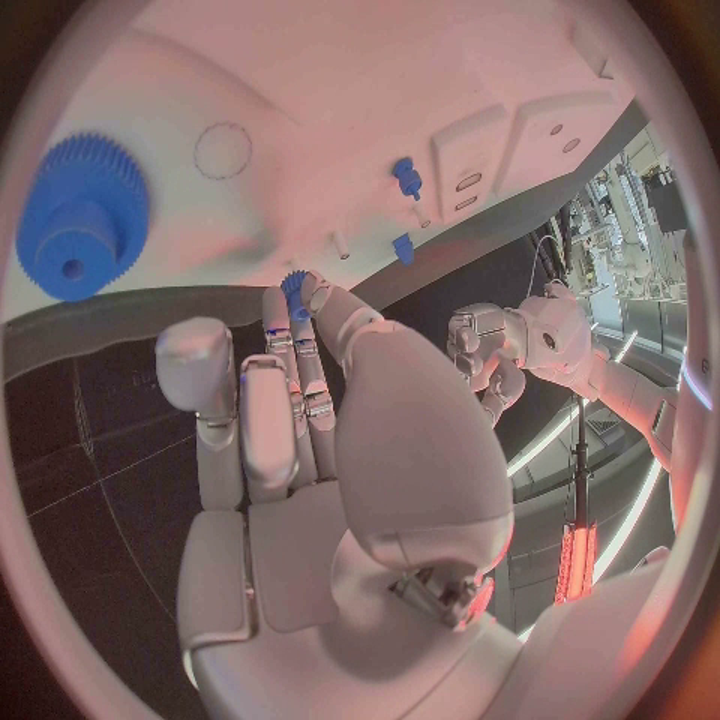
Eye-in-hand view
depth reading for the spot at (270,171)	7 cm
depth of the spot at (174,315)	14 cm
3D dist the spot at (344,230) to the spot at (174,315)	16 cm
